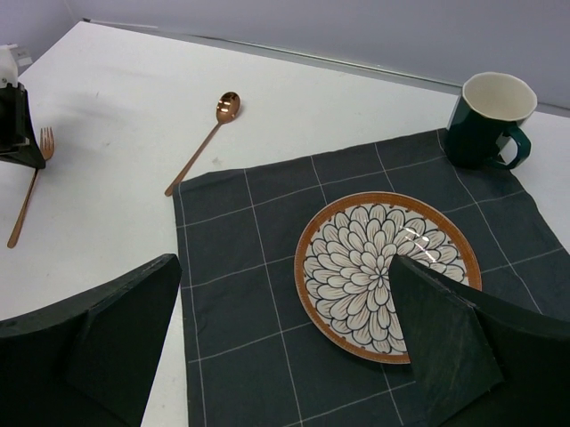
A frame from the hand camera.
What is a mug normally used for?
It is used for drinking hot drinks such as coffee or tea.
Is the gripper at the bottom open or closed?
The gripper is open, with its two fingers wide apart.
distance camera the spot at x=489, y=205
45.8 centimetres
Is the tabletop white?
Yes, it's white.
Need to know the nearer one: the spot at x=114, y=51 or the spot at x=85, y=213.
the spot at x=85, y=213
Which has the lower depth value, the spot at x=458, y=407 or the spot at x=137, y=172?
the spot at x=458, y=407
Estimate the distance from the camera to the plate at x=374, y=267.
42.2 centimetres
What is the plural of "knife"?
Knives.
